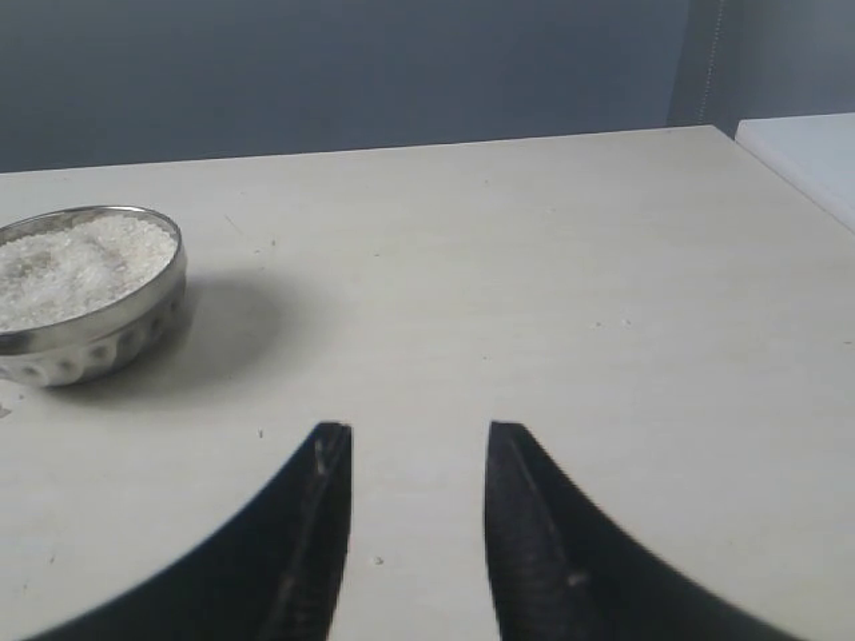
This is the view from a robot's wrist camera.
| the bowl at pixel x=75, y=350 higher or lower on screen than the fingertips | higher |
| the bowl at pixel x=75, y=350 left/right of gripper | left |
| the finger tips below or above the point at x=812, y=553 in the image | above |
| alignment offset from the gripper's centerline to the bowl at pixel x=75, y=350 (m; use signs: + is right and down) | [-0.182, 0.080] |
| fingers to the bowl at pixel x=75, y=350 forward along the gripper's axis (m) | 0.219 |
